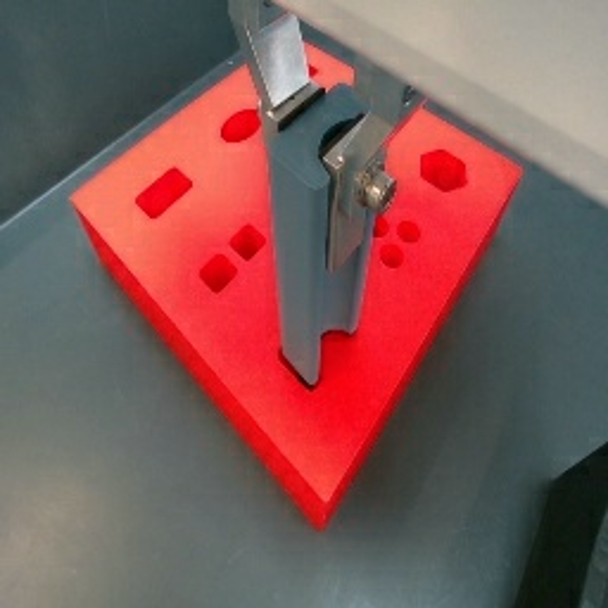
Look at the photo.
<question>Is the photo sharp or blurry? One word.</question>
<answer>Blurry</answer>
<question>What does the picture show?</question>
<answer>A metal gripper holds a grey-blue upright piece at a slot in a red block with variously shaped holes, on a grey surface.</answer>
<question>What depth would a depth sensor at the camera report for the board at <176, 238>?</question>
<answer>Maybe 23cm.</answer>
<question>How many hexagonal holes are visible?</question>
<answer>There is one hexagonal hole.</answer>
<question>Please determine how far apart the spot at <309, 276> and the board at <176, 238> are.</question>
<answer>13cm</answer>
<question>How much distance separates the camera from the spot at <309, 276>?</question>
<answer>Depth: 14cm.</answer>
